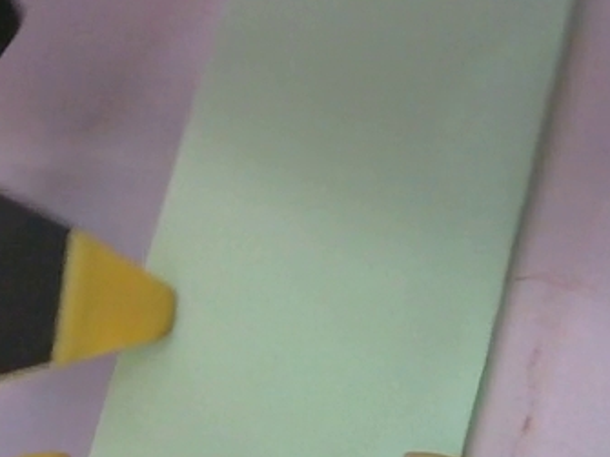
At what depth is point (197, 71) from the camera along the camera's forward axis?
0.856 ft

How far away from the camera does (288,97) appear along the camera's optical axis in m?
0.235

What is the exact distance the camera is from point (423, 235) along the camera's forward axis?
0.200 metres

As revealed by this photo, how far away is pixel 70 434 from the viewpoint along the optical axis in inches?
10.14

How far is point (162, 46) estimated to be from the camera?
27.4 centimetres

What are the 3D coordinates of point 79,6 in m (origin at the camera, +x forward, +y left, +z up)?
(0.310, 0.101, 0.099)

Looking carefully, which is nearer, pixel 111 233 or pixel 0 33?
pixel 0 33

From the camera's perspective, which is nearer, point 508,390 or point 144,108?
point 508,390

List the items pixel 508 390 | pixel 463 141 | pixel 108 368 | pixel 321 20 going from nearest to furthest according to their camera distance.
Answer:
pixel 508 390, pixel 463 141, pixel 321 20, pixel 108 368

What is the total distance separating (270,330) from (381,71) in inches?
3.33

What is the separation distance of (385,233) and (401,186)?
0.046 feet

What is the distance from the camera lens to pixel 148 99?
27.2 cm

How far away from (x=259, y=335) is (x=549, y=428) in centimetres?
8.6

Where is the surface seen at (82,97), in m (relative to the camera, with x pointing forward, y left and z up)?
(0.295, 0.094, 0.055)

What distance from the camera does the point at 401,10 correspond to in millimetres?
219

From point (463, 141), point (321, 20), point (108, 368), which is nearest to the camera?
point (463, 141)

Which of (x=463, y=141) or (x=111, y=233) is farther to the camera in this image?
(x=111, y=233)

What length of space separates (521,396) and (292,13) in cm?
14.1

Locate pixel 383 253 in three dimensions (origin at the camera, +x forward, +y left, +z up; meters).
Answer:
(0.205, -0.022, -0.007)

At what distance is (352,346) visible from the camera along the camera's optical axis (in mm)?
204

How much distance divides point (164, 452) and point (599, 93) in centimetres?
16.4

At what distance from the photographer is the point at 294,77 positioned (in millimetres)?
235

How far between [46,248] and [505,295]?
4.60 inches
